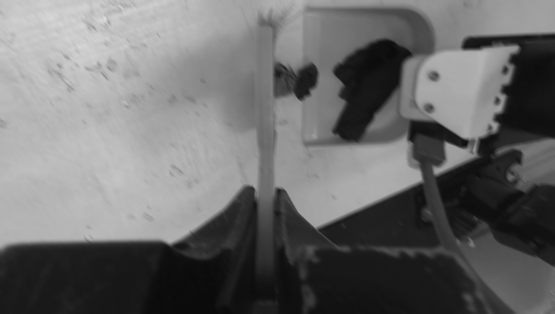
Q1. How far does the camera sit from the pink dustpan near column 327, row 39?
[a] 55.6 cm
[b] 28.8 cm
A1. b

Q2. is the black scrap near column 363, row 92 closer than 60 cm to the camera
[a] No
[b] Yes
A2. b

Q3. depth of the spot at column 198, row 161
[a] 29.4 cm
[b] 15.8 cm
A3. a

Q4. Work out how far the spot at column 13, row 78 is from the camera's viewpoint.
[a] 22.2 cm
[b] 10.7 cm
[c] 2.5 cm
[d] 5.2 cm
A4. a

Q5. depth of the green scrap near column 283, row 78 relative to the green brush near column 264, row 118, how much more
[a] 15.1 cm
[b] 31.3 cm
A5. a

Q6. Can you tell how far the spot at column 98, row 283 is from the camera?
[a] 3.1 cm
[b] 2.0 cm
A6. a

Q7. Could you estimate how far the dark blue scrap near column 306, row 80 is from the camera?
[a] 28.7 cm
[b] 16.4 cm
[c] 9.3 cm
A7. a

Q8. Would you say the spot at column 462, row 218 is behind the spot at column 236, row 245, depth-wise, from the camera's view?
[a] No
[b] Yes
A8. b

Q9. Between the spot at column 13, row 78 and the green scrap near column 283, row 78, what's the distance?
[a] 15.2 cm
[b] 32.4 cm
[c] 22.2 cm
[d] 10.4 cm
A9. c

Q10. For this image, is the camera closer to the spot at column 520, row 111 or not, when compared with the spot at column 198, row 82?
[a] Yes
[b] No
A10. a

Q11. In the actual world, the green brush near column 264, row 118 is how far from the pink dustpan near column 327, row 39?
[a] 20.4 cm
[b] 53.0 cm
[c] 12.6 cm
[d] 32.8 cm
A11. a

